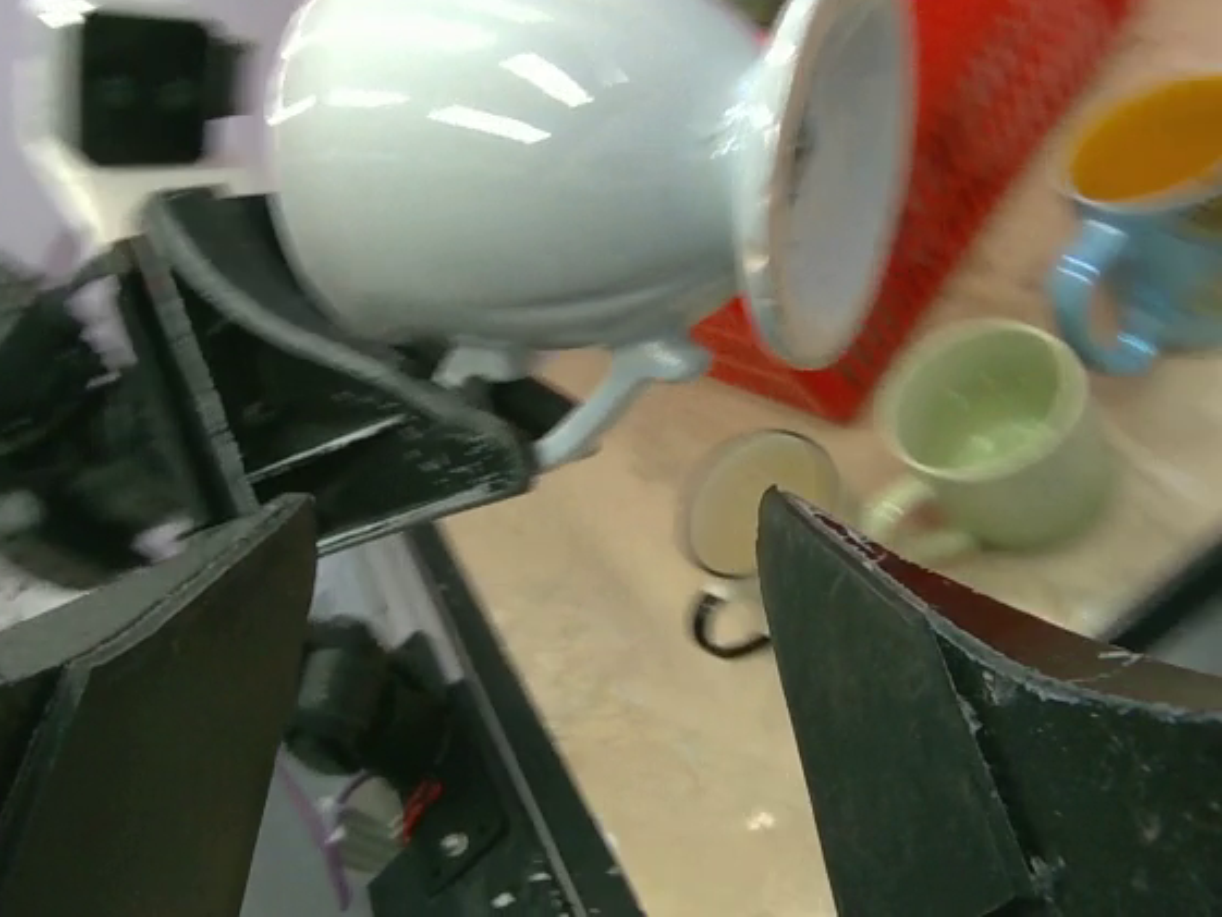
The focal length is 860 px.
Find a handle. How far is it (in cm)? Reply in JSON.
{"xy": [1098, 247], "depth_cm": 38.6}
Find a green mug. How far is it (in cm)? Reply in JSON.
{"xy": [992, 425], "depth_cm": 46.6}
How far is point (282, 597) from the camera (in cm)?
12.9
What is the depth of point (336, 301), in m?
0.167
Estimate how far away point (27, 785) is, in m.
0.066
